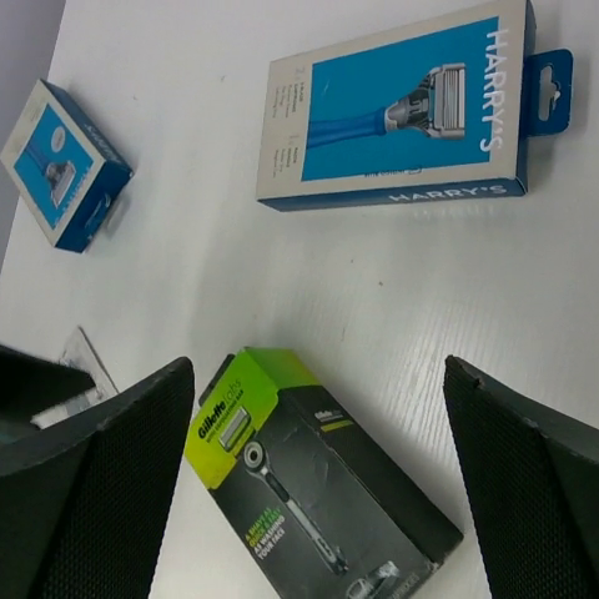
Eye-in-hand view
- the flat blue-and-white box located at [406, 111] sideways distance from gripper: right: 2 inches
- the flat blue-and-white box located at [406, 111] ahead of fingertips along the gripper's pointing direction: 8 inches
